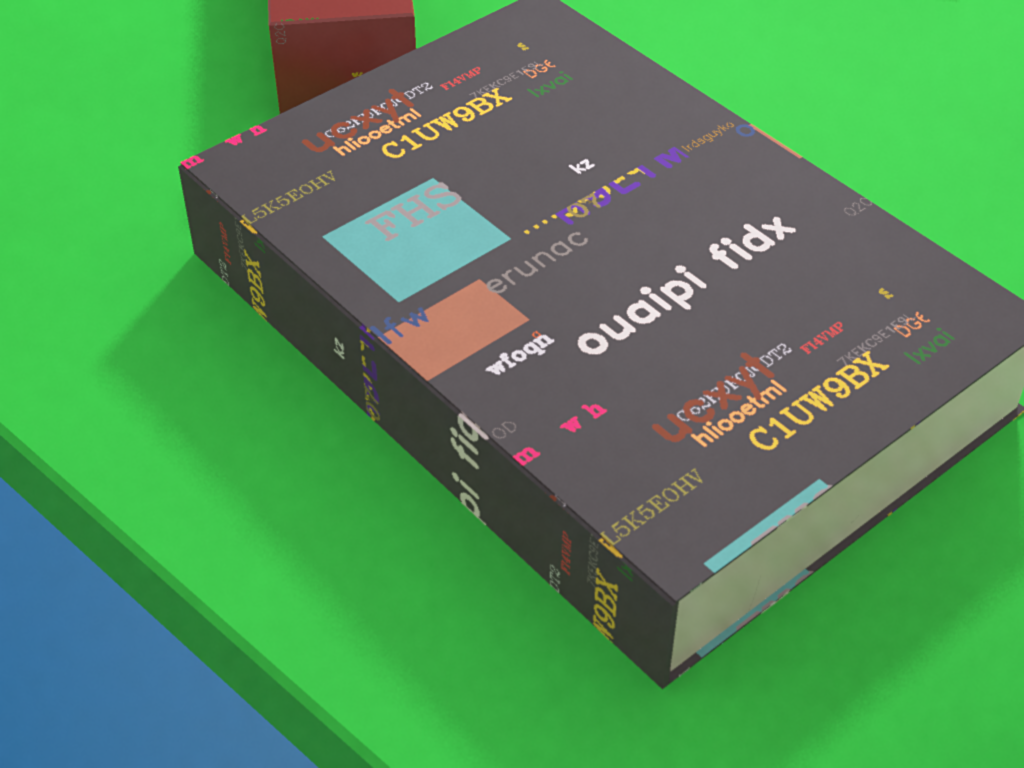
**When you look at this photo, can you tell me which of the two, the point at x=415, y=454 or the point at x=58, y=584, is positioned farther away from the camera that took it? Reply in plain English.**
The point at x=58, y=584 is deeper.

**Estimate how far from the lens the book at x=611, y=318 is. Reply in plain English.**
Looks like 42.7 cm.

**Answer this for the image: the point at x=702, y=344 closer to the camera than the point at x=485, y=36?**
Yes

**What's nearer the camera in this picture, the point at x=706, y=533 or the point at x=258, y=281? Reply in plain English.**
Going with the point at x=706, y=533.

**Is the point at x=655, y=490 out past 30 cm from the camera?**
Yes

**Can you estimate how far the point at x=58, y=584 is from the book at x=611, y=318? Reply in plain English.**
It comes to 93.7 cm.

